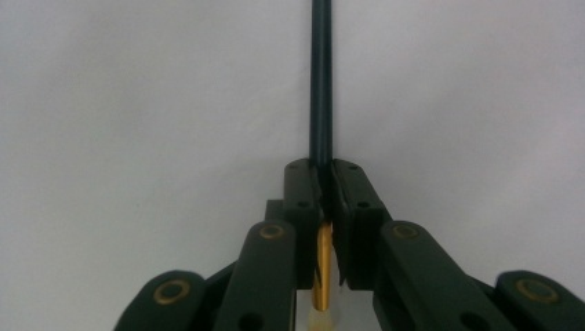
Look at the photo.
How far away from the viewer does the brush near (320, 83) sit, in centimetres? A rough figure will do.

10

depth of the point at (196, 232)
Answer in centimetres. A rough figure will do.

11

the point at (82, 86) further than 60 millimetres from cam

yep

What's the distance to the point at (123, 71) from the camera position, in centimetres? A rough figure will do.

11

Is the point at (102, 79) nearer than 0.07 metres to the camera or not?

nope

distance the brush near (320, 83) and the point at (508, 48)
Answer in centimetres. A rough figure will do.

7

